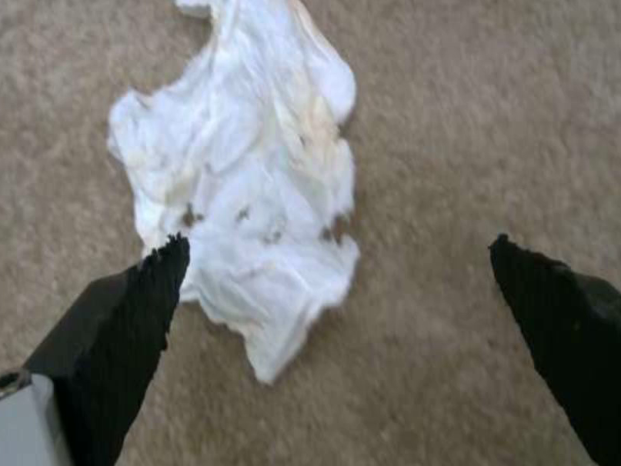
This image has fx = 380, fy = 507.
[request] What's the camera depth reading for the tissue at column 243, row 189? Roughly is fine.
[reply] 137 mm
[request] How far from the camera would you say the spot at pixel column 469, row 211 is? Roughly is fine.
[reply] 133 mm
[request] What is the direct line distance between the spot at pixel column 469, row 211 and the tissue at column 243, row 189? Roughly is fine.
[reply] 82 mm
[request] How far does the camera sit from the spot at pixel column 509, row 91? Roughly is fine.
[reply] 146 mm
